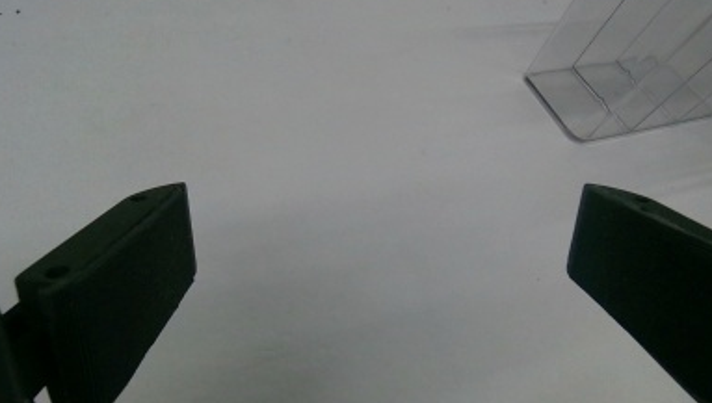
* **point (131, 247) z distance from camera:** 7.0 cm
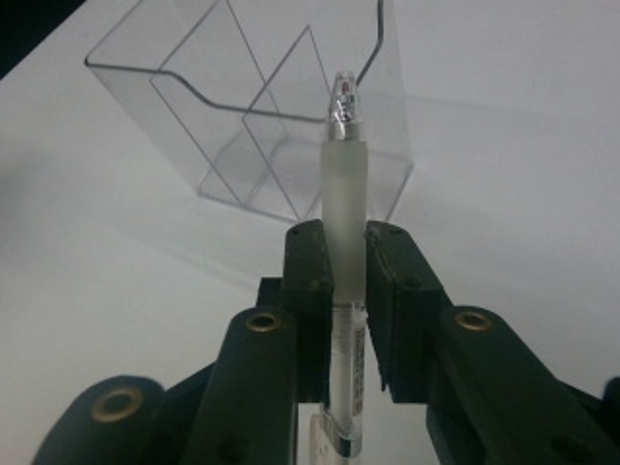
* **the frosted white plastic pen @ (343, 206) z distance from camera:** 10.1 cm
